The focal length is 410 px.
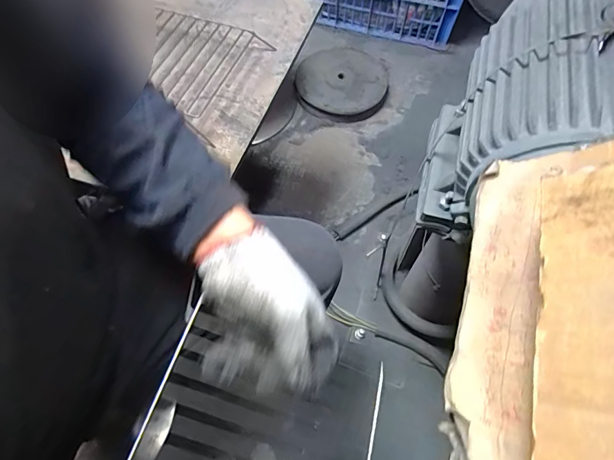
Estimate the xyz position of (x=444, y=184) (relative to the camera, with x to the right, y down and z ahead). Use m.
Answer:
(0.172, -0.058, 0.509)

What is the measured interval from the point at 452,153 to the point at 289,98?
813 mm

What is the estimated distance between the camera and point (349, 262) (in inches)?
39.57

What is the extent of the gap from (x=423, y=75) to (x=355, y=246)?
2.259 ft

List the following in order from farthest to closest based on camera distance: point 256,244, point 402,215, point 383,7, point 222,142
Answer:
point 383,7, point 402,215, point 222,142, point 256,244

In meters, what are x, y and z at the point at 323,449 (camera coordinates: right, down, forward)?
(0.038, 0.500, 0.925)

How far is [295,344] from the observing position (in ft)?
1.125

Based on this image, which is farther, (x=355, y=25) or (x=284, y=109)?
(x=355, y=25)

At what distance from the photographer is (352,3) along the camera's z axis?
140.4 cm

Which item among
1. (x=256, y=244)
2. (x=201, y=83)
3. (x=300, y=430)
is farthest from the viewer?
(x=300, y=430)

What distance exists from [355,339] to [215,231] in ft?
2.105

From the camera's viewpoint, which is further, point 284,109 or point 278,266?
point 284,109

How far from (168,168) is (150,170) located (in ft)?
0.052

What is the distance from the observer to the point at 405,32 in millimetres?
1460

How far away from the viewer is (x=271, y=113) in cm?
124.8

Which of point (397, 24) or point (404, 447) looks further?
point (397, 24)

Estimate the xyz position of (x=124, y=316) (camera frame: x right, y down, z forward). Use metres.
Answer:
(-0.211, 0.100, 0.471)

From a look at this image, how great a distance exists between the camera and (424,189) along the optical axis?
529mm

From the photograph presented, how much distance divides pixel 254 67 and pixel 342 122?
62.7cm

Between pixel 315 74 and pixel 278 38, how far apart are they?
655 millimetres

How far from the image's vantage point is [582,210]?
0.175 m

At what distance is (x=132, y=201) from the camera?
376 millimetres

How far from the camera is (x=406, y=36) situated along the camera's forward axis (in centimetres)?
147.3
